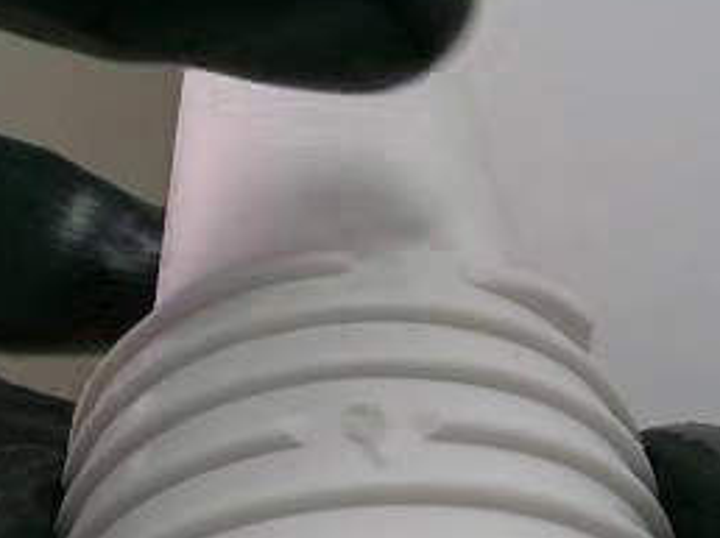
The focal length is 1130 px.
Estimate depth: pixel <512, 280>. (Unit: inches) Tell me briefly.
3.3 in from the camera.

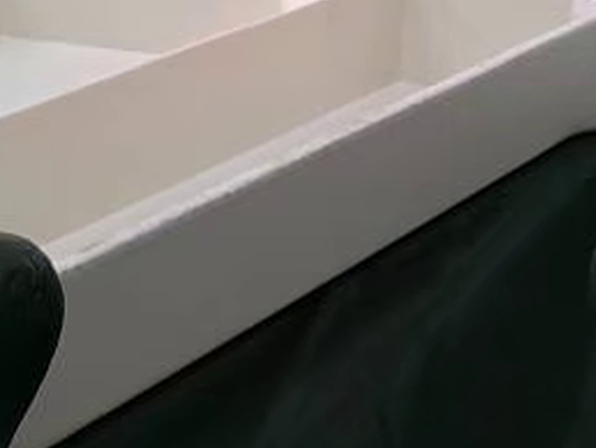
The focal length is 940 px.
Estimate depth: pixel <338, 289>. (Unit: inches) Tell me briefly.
7.1 in from the camera.

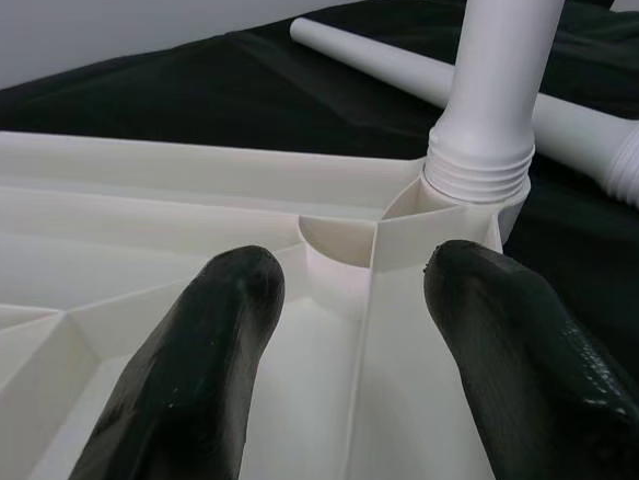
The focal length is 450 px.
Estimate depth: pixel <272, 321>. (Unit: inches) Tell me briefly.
3.6 in from the camera.

